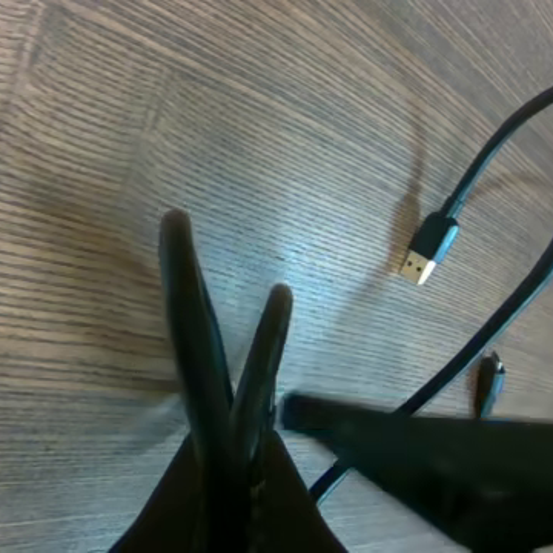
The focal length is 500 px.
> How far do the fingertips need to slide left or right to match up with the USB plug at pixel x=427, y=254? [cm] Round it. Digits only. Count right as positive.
9
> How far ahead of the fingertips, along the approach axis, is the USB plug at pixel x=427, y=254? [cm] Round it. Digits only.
14
